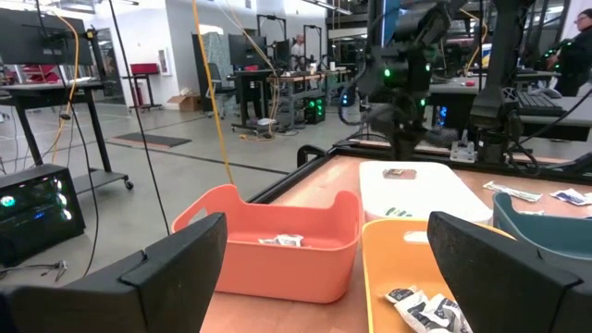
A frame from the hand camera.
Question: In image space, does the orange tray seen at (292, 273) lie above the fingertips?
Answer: No.

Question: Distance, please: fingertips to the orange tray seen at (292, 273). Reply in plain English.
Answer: Straight-line range from the fingertips to the orange tray seen at (292, 273): 193 mm.

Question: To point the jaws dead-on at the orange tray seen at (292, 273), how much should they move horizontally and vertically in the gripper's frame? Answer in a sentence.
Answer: Aligning the claw with the orange tray seen at (292, 273) in the gripper frame takes 16 mm to the left and 135 mm down.

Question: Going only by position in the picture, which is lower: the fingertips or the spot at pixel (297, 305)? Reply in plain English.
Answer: The spot at pixel (297, 305) is lower in the picture.

